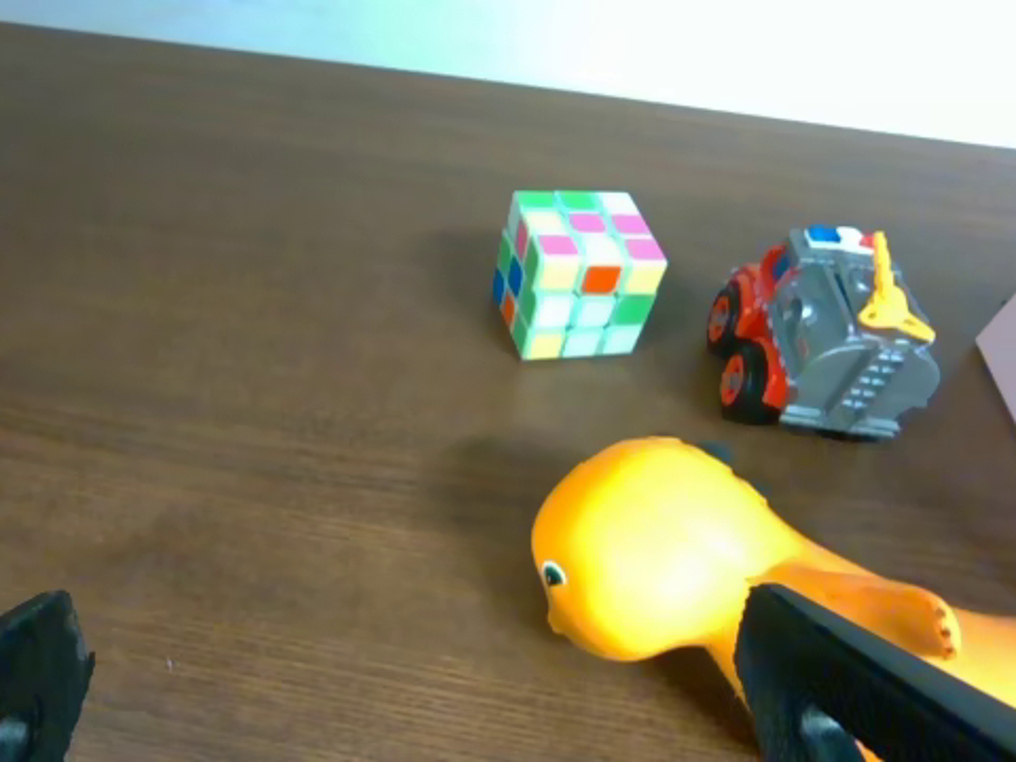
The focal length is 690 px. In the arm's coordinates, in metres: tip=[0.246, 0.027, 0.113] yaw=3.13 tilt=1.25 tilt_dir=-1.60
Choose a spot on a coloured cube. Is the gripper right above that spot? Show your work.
Coloured cube: at (578, 257)
Where the gripper would land: below the picture
Error right in the picture: about 0.071 m
Error up in the picture: about 0.198 m
Picture right, in the arm's axes = (cos(yaw), sin(yaw)) = (cos(3.13), sin(3.13)) = (-1.000, 0.012)
Picture up, in the arm's axes = (-sin(yaw), cos(yaw)) = (-0.012, -1.000)
Move = error right * picture right + error up * picture up = 0.071 * (-1.000, 0.012) + 0.198 * (-0.012, -1.000) = (-0.073, -0.197) m
Goal = tip + move = (0.246, 0.027) + (-0.073, -0.197) = (0.173, -0.170) m
Length of the move = sqrt((-0.073)^2 + (-0.197)^2) = 0.210 m
Lined up (within 0.02 m)? 0.210 >= 0.02, so no
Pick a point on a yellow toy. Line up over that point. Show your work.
Yellow toy: at (659, 538)
Where the gripper would land: below the picture
Error right in the picture: about 0.072 m
Error up in the picture: about 0.063 m
Picture right, in the arm's axes = (cos(yaw), sin(yaw)) = (cos(3.13), sin(3.13)) = (-1.000, 0.012)
Picture up, in the arm's axes = (-sin(yaw), cos(yaw)) = (-0.012, -1.000)
Move = error right * picture right + error up * picture up = 0.072 * (-1.000, 0.012) + 0.063 * (-0.012, -1.000) = (-0.073, -0.062) m
Goal = tip + move = (0.246, 0.027) + (-0.073, -0.062) = (0.173, -0.035) m
Length of the move = sqrt((-0.073)^2 + (-0.062)^2) = 0.096 m
Lined up before moving (within 0.02 m)? 0.096 >= 0.02, so no
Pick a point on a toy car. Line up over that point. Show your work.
Toy car: at (820, 329)
Where the gripper would land: below the picture
Error right in the picture: about 0.159 m
Error up in the picture: about 0.160 m
Picture right, in the arm's axes = (cos(yaw), sin(yaw)) = (cos(3.13), sin(3.13)) = (-1.000, 0.012)
Picture up, in the arm's axes = (-sin(yaw), cos(yaw)) = (-0.012, -1.000)
Move = error right * picture right + error up * picture up = 0.159 * (-1.000, 0.012) + 0.160 * (-0.012, -1.000) = (-0.161, -0.158) m
Goal = tip + move = (0.246, 0.027) + (-0.161, -0.158) = (0.085, -0.131) m
Length of the move = sqrt((-0.161)^2 + (-0.158)^2) = 0.226 m
Lined up before moving (within 0.02 m)? 0.226 >= 0.02, so no
